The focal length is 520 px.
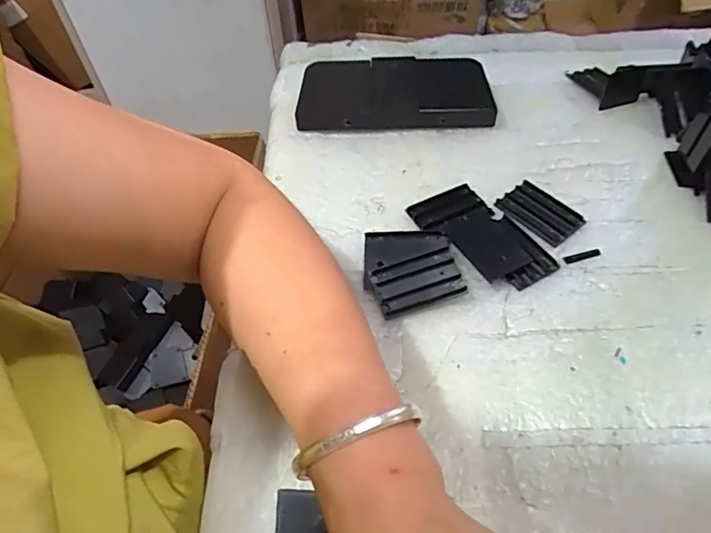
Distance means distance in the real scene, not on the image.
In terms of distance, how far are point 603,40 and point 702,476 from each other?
1.360ft

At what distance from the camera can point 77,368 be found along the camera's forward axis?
12.58 inches

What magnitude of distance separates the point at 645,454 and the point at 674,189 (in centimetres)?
21.6

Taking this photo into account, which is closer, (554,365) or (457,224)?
(554,365)

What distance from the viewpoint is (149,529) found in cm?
32.6

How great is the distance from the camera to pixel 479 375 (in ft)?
0.984

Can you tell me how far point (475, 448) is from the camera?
0.272 meters

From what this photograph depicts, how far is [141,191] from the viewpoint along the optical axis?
24.4 cm

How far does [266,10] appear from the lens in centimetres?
131.7

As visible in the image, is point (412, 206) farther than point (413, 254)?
Yes

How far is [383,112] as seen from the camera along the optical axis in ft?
1.479

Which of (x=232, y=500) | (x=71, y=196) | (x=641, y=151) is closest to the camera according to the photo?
(x=71, y=196)

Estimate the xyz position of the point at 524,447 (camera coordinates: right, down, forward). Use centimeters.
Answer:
(9.0, 9.6, 27.5)

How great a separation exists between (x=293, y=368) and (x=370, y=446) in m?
0.048

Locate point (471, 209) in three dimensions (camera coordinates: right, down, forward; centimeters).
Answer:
(8.4, -4.1, 37.6)

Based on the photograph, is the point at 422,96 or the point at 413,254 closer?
the point at 413,254

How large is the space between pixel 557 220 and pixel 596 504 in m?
0.189

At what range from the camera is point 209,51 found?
1.447 metres

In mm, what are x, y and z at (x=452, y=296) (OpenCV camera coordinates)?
(62, 19, 330)

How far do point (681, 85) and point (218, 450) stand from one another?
46.7cm

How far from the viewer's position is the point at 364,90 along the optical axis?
0.463 meters

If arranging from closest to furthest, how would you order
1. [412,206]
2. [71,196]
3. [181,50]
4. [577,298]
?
1. [71,196]
2. [577,298]
3. [412,206]
4. [181,50]

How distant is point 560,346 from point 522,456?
0.240ft
